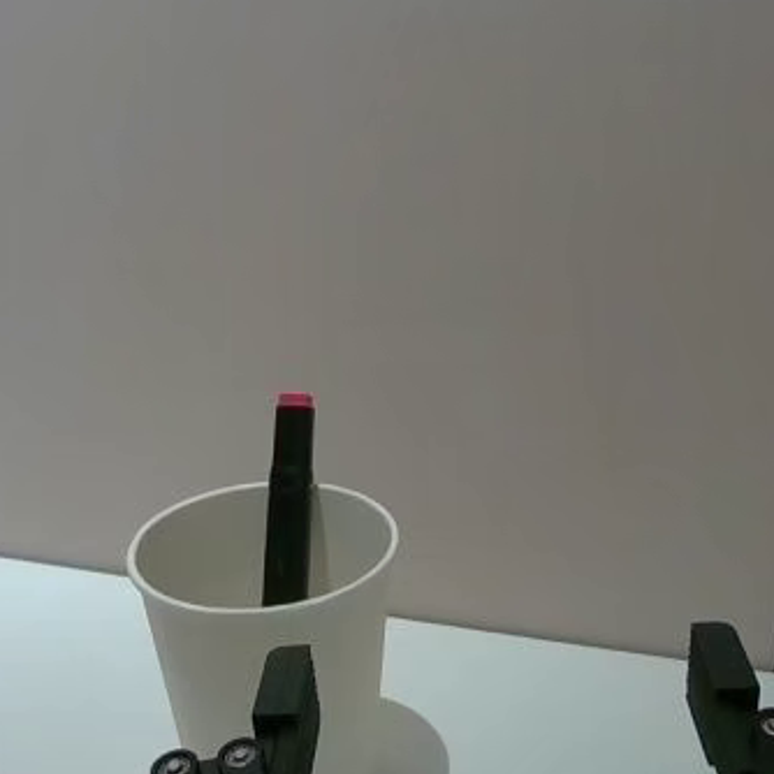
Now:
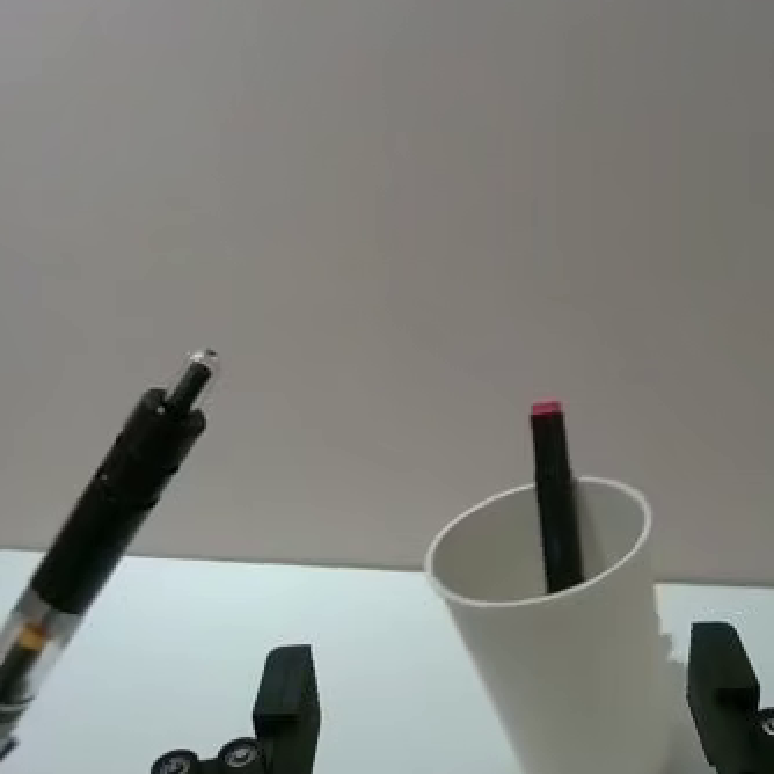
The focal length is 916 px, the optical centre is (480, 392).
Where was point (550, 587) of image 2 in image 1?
[267, 599]
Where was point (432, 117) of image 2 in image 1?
[221, 62]
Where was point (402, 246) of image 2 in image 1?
[154, 199]
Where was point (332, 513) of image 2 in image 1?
[1, 492]
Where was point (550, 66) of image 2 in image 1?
[365, 41]
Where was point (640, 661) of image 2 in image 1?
[359, 693]
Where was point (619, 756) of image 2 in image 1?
out of view
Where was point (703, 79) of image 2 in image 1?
[520, 97]
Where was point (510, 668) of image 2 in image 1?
[212, 687]
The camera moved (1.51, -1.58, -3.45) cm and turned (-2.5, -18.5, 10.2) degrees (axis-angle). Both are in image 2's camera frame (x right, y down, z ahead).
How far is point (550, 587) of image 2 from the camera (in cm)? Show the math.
In image 1: (267, 599)
Lens distortion: small
Corrected for the turn = (267, 599) rotated by (2.5, 18.5, -10.2) degrees = (601, 562)
Disparity in x = 601 - 550 = 51 px
Pixels from centre = 601 - 480 = 121 px
Depth = (focal length * move right - pixels from centre * move ahead) / disparity = (916 * 1.51 - 121 * (-3.45)) / 51 = (1383.16 - (-417.45)) / 51 = 1800.61 / 51 = 35.3 cm
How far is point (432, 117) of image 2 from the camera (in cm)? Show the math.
In image 1: (221, 62)
Lens distortion: small
Corrected for the turn = (221, 62) rotated by (2.5, 18.5, -10.2) degrees = (465, 57)
Disparity in y = 57 - 117 = -60 px
Pixels from centre = 57 - 392 = -335 px
Depth = (focal length * move down - pixels from centre * move ahead) / disparity = (916 * (-1.58) - (-335) * (-3.45)) / (-60) = (-1447.28 - 1155.75) / (-60) = -2603.03 / (-60) = 43.4 cm
